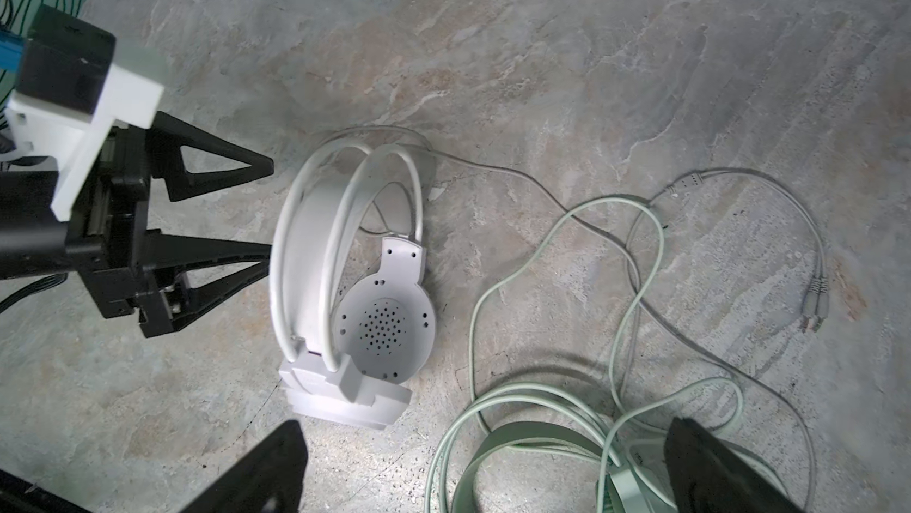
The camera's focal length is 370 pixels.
1. If the white headband at column 310, row 224 were moved slightly leftward in the frame, would it get farther from the green headphones at column 542, row 474 in the image?
yes
2. Poking the white headband at column 310, row 224 so it drifts away from the green headphones at column 542, row 474: left or right side, as the camera sees it?
right
3. If the white headband at column 310, row 224 were picked up and set down right beside the green headphones at column 542, row 474, would it have moved mostly toward the camera or away from the camera?
away from the camera
